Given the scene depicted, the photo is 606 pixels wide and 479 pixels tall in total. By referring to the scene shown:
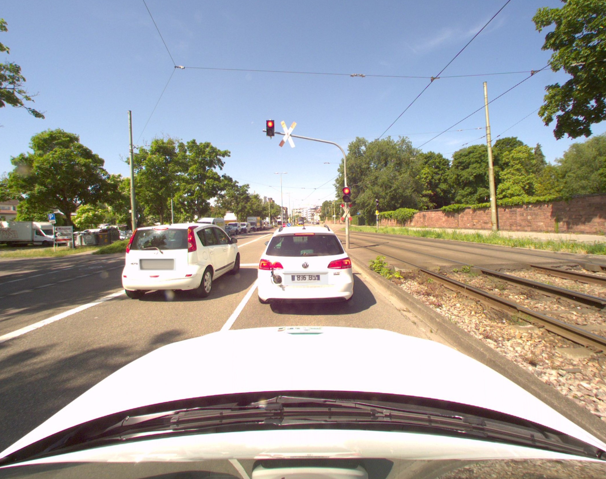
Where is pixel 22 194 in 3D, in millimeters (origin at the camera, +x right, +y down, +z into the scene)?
(-20137, -3204, 19411)

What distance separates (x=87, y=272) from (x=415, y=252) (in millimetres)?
12548

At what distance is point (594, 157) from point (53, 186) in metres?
91.5

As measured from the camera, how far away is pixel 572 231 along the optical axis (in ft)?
50.2

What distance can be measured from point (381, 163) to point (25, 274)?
51.1 meters

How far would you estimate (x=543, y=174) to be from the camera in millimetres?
72952

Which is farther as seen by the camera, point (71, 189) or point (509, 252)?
point (71, 189)

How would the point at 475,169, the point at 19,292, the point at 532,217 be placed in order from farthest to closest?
the point at 475,169 → the point at 532,217 → the point at 19,292

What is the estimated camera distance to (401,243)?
15490 mm

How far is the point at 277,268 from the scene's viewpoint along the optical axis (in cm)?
484

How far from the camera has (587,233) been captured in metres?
14.5

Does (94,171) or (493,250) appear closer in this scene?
(493,250)

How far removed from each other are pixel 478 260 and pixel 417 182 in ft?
169

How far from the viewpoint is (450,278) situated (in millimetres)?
6494

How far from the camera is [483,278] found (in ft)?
23.1

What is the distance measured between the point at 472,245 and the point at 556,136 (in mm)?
7196

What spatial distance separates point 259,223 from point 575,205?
176 ft

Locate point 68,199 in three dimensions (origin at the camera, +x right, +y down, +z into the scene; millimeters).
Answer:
(-20471, -3500, 23739)

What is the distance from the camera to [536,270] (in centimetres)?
777

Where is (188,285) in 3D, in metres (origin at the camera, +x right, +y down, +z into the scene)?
(-2.23, 0.86, 5.41)

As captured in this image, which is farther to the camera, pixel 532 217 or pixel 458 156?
pixel 458 156

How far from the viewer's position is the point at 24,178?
20341mm

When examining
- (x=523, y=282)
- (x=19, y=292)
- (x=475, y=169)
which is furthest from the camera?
(x=475, y=169)
